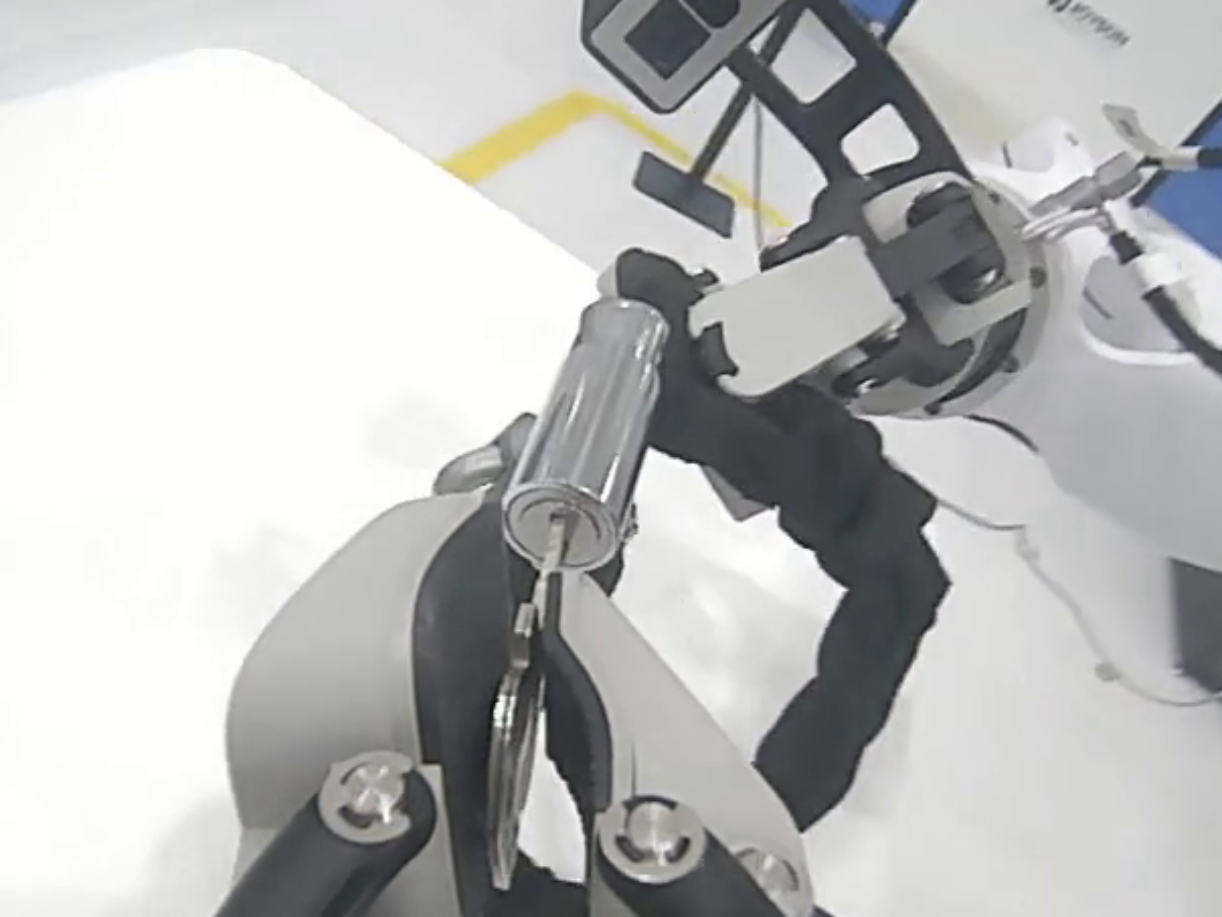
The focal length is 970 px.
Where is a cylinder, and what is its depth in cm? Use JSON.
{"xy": [575, 478], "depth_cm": 13.8}
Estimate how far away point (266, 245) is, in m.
0.534
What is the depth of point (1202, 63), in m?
3.232
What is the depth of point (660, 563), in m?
0.510
